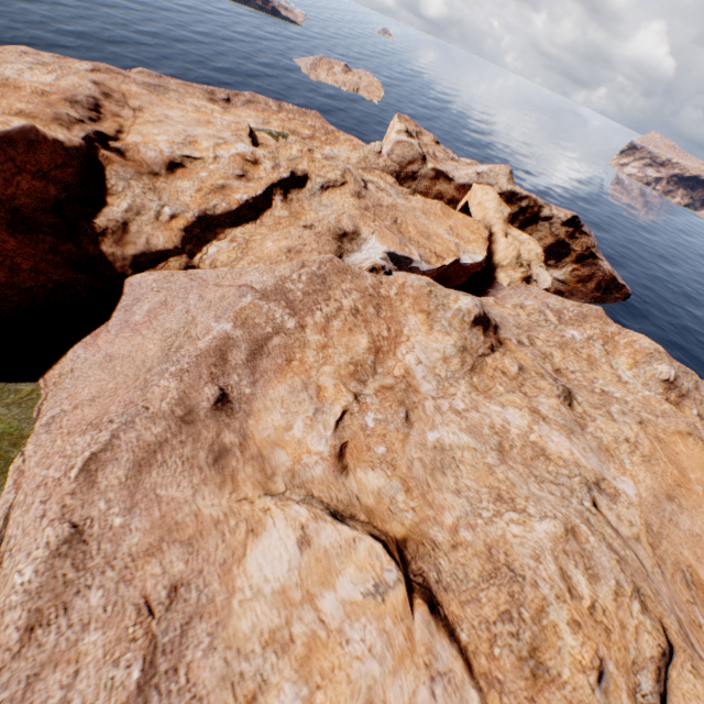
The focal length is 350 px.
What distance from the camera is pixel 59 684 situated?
9.13 meters

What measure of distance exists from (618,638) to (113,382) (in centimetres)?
2423

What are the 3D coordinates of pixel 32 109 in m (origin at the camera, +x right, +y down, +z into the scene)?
(-21.66, -16.44, 23.86)

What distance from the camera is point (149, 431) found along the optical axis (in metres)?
14.2

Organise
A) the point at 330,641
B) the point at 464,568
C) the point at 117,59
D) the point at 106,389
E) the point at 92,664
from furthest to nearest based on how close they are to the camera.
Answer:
the point at 117,59
the point at 106,389
the point at 464,568
the point at 330,641
the point at 92,664

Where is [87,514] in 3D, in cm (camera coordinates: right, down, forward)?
(-886, 543, 1179)

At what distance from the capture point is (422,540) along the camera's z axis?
15.6 meters

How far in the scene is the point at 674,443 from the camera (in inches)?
930

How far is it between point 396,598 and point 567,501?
10.8 metres

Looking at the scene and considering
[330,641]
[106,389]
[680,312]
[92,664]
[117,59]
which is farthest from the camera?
[680,312]

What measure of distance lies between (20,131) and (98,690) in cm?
2686

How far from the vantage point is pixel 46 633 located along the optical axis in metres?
9.69

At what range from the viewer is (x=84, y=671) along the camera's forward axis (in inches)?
370

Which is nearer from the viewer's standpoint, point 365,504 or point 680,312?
point 365,504

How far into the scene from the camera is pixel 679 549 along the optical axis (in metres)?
19.3

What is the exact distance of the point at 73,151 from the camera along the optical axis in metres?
23.9

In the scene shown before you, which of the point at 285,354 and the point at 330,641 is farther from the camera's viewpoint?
the point at 285,354

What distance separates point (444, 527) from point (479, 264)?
105ft

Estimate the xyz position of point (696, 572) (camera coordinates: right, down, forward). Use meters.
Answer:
(18.48, 11.82, 18.86)

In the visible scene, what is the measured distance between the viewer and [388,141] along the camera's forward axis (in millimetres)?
55156

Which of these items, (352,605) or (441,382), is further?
(441,382)

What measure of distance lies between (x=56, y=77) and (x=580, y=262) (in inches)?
2910

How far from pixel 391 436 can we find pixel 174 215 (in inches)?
891
